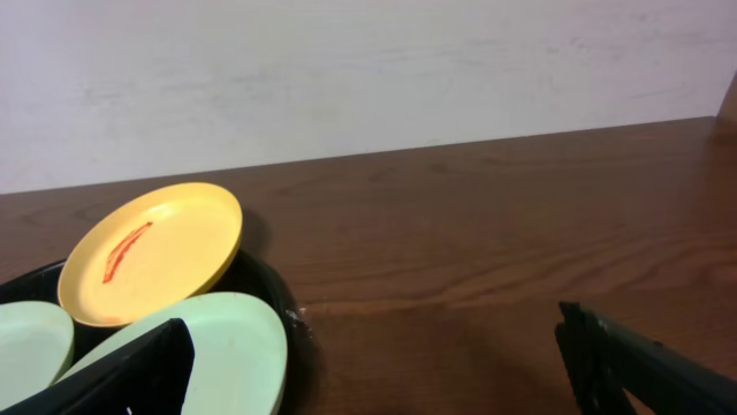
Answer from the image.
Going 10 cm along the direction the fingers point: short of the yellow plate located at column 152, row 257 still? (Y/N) Y
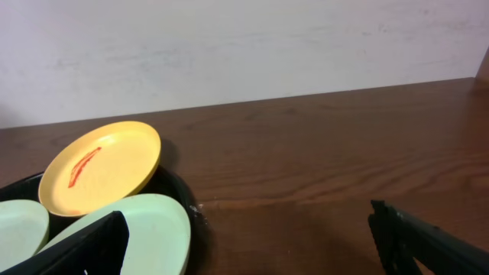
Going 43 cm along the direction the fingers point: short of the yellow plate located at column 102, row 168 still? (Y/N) N
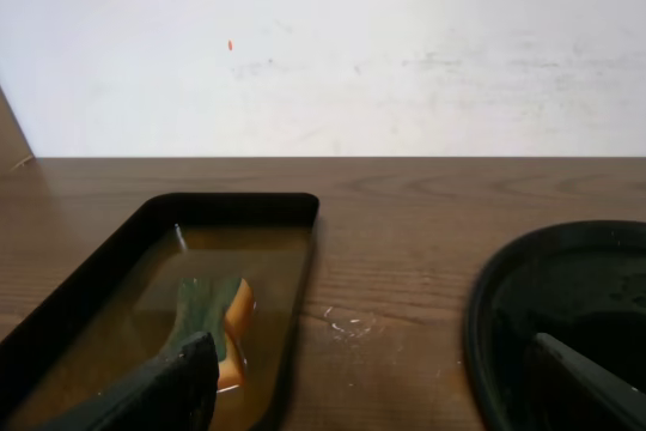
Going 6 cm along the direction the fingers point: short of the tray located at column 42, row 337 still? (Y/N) Y
